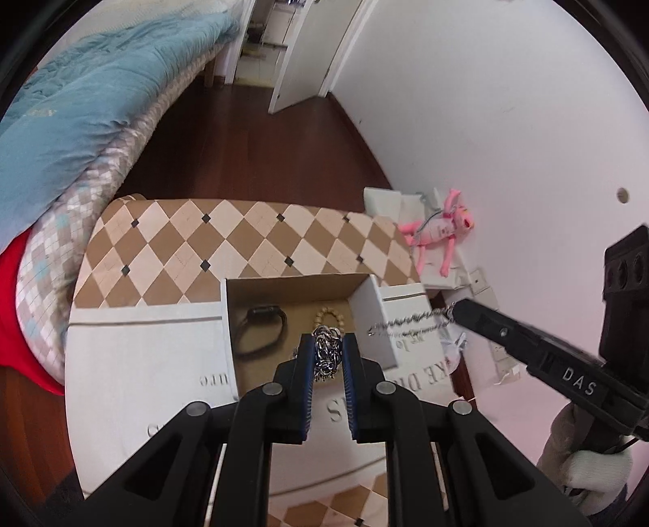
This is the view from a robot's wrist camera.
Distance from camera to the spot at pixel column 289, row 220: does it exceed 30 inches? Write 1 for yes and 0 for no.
0
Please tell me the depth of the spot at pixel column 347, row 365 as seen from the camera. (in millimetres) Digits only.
97
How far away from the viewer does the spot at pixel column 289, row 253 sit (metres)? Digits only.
0.366
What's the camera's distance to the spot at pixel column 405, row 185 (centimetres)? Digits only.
114.7
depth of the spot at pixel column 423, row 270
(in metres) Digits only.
0.826
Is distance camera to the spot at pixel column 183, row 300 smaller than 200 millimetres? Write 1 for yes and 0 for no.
0
